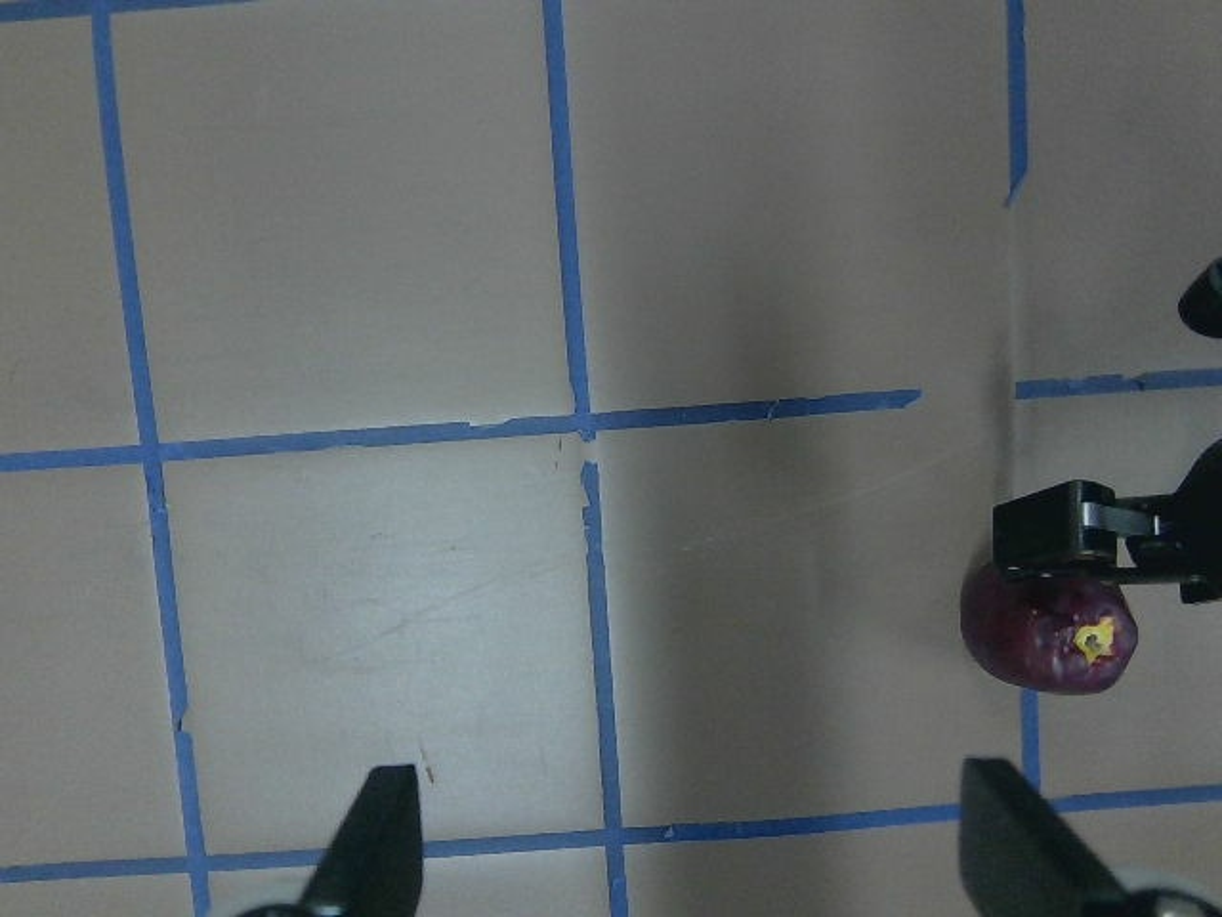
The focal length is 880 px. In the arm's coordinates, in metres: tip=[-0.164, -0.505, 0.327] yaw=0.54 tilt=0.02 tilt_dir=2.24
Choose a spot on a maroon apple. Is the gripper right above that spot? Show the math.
Maroon apple: at (1058, 635)
Where the gripper would land: (640, 511)
Error right in the picture ≈ 0.201 m
Error up in the picture ≈ -0.052 m
Picture right, in the arm's axes = (cos(yaw), sin(yaw)) = (cos(0.54), sin(0.54)) = (0.858, 0.514)
Picture up, in the arm's axes = (-sin(yaw), cos(yaw)) = (-0.514, 0.858)
Move = error right * picture right + error up * picture up = 0.201 * (0.858, 0.514) + (-0.052) * (-0.514, 0.858) = (0.199, 0.059) m
New position = tip + move = (-0.164, -0.505) + (0.199, 0.059) = (0.035, -0.446) m
Length of the move = sqrt(0.199^2 + 0.059^2) = 0.208 m
Lined up (within 0.02 m)? 0.208 >= 0.02, so no
